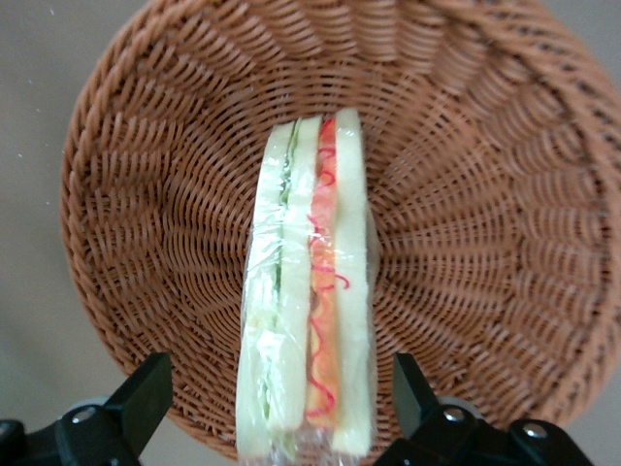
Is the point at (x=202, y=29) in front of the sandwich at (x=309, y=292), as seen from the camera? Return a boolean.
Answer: False
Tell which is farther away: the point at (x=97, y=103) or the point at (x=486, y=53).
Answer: The point at (x=97, y=103).
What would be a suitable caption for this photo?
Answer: A robot gripper reaches toward a plastic-wrapped sandwich in a brown woven basket.
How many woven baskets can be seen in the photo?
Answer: There is one woven basket.
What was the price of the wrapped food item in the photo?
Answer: The photo doesn't show a price, so I can't tell.
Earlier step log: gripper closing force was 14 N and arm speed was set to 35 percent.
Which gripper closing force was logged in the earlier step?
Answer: 14 N
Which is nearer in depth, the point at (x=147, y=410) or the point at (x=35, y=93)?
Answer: The point at (x=147, y=410).
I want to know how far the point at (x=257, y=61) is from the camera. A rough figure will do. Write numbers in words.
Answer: One hundred ninety-eight millimetres.
